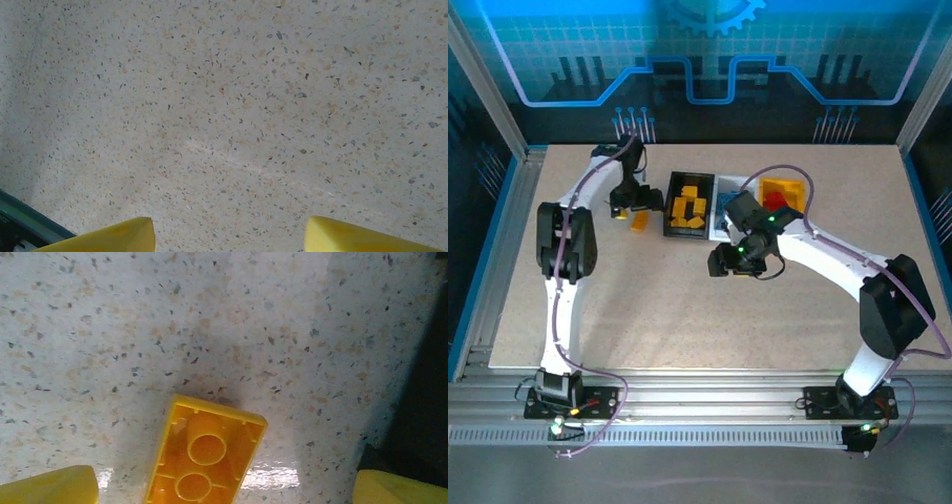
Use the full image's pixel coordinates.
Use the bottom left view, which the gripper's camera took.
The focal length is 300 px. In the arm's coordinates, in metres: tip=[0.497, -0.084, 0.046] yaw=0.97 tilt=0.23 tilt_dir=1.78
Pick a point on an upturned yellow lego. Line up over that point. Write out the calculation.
Upturned yellow lego: at (197, 479)
Where the gripper would land: (220, 466)
Gap right in the image ≈ -0.008 m
Gap up in the image ≈ -0.006 m
Image right, in the arm's axes = (cos(yaw), sin(yaw)) = (cos(0.97), sin(0.97)) = (0.565, 0.825)
Image up, in the arm's axes = (-sin(yaw), cos(yaw)) = (-0.825, 0.565)
Move = gap right × image right + gap up × image up = -0.008 × (0.565, 0.825) + (-0.006) × (-0.825, 0.565) = (0.000, -0.010) m
Goal = tip + move = (0.497, -0.084) + (0.000, -0.010) = (0.497, -0.094) m
Distance to move = √(0.000² + (-0.010)²) = 0.010 m
Already lined up (within 0.02 m)? 0.010 < 0.02, so yes
